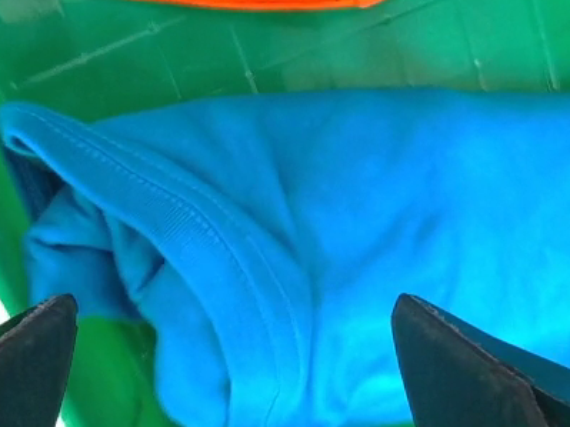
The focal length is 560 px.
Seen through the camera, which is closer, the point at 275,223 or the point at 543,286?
the point at 275,223

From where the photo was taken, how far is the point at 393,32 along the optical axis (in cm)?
20.4

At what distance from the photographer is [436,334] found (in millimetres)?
122

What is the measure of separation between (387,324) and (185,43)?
0.116m

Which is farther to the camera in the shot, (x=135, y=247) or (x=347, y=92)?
(x=347, y=92)

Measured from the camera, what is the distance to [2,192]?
15.6cm

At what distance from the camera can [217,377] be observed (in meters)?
0.164

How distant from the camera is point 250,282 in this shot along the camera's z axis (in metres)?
0.152

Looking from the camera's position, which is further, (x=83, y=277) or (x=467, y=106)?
(x=467, y=106)

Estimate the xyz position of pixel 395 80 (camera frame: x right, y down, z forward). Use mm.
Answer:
(39, -48, 208)

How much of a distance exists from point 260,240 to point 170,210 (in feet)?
0.084

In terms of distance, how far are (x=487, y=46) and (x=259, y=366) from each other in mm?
141

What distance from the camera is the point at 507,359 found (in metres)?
0.101

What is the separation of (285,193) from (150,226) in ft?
0.131

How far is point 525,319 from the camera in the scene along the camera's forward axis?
18.4 centimetres

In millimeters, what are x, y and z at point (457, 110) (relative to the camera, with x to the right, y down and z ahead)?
(53, -31, 178)

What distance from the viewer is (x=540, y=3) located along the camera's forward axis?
208 mm
